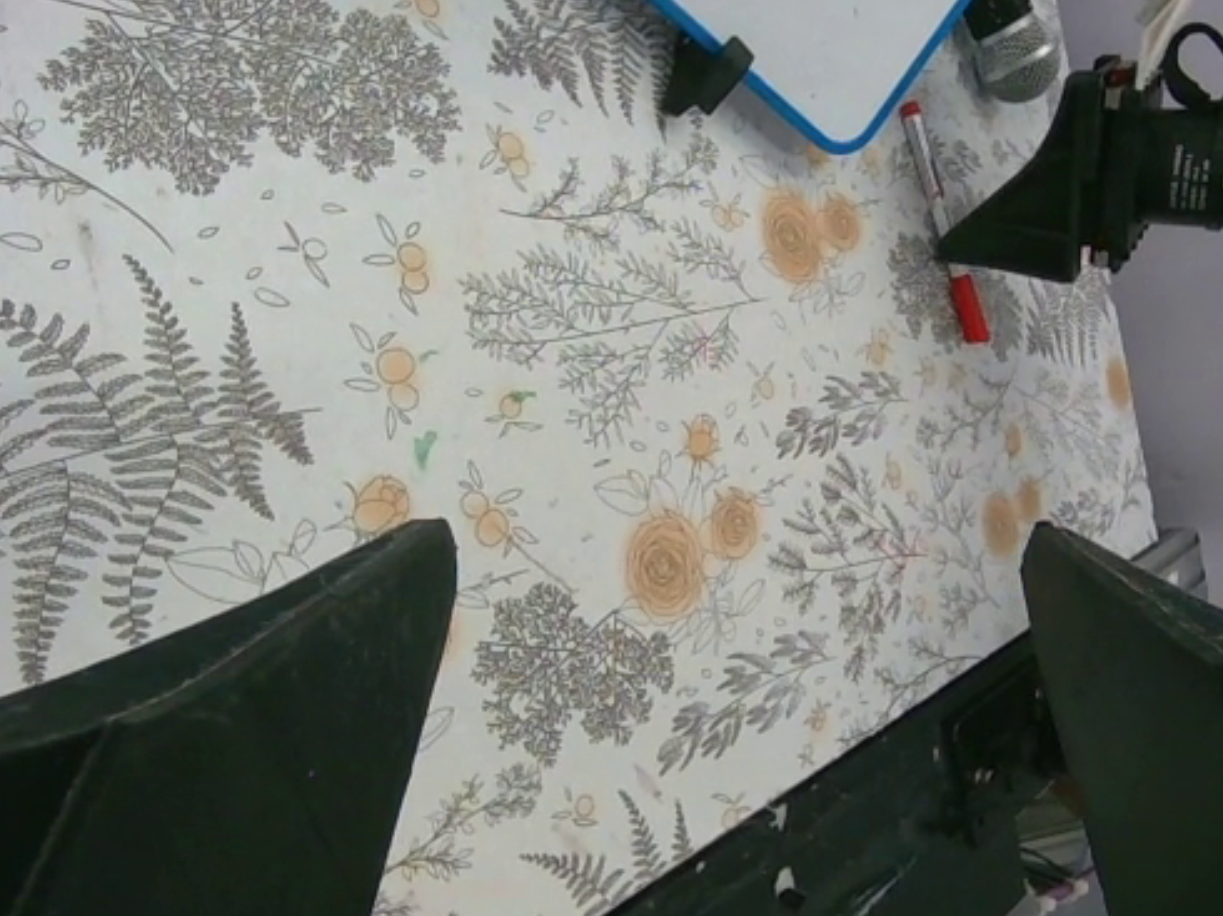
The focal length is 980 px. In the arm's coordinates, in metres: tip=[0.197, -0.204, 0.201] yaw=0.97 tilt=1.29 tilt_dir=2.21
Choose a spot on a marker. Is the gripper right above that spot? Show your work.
Marker: at (964, 295)
Spot straight below the gripper: (249, 602)
Error right in the picture ≈ 0.353 m
Error up in the picture ≈ 0.193 m
Picture right, in the arm's axes = (cos(yaw), sin(yaw)) = (cos(0.97), sin(0.97)) = (0.565, 0.825)
Picture up, in the arm's axes = (-sin(yaw), cos(yaw)) = (-0.825, 0.565)
Move = error right · picture right + error up · picture up = 0.353 · (0.565, 0.825) + 0.193 · (-0.825, 0.565) = (0.040, 0.400) m
Target = tip + move = (0.197, -0.204) + (0.040, 0.400) = (0.237, 0.196) m
Distance to move = √(0.040² + 0.400²) = 0.402 m
Lined up (within 0.02 m)? 0.402 ≥ 0.02, so no
